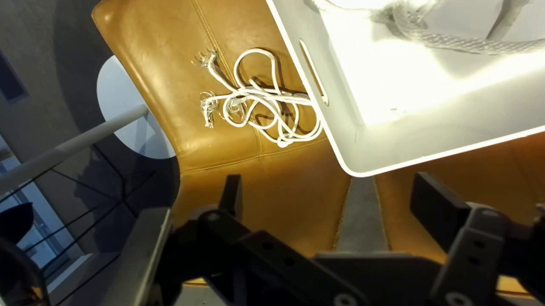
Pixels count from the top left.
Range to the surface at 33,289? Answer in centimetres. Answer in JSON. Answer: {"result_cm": 126.0}
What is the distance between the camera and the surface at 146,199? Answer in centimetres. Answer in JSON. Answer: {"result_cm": 194.4}
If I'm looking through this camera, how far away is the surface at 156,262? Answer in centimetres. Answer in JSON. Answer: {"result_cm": 9.1}
